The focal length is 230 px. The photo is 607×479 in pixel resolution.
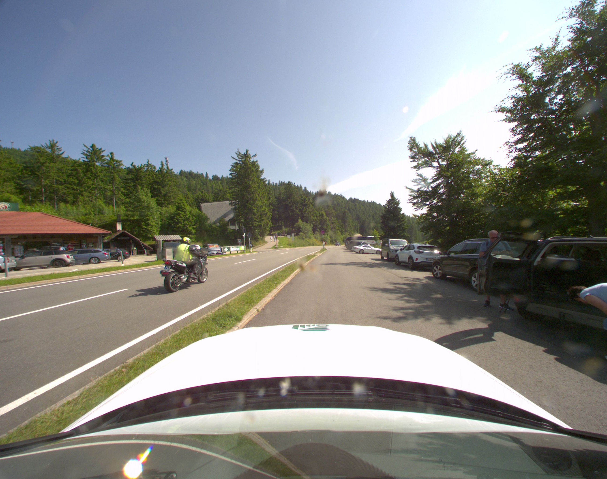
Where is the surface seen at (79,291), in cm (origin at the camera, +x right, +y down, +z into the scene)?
(-707, 161, 702)

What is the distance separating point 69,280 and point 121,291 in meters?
4.10

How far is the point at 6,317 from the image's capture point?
4.60 metres

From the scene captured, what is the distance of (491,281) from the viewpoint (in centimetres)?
379

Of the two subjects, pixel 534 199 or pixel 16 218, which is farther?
pixel 16 218

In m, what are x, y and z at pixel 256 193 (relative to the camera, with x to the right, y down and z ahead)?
(-10.78, -9.34, 48.05)

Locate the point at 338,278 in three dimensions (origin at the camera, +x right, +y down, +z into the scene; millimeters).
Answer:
(1274, 1625, 9345)

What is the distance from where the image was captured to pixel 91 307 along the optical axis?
17.4 feet

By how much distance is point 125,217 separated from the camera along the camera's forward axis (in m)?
39.8

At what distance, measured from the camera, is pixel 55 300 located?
590 cm

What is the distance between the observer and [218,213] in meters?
74.9

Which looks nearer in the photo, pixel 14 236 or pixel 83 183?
pixel 14 236

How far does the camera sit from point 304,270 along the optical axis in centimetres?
1181

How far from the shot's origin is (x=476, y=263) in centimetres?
370

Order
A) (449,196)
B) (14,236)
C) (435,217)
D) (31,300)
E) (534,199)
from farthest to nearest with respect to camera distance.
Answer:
(14,236) > (435,217) > (449,196) > (534,199) > (31,300)

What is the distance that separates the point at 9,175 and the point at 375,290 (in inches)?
3164

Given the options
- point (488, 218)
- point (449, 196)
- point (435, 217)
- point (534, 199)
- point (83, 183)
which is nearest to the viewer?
point (488, 218)

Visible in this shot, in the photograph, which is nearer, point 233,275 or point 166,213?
point 233,275

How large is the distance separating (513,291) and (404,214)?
43.8m

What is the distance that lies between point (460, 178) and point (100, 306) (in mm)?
18229

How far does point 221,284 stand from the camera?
8.00m

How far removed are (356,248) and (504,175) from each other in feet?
74.6

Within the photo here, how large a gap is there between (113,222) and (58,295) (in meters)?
39.9
